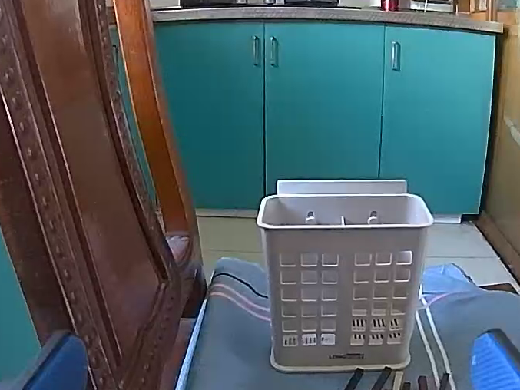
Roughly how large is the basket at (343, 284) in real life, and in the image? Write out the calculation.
Physical span: about 18.8 cm
Opposite edges: (345, 180), (345, 371)
Span in pixels = 371 - 180 = 191 px
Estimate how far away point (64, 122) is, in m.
0.270
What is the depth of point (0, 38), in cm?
20.2
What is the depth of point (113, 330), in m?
0.294
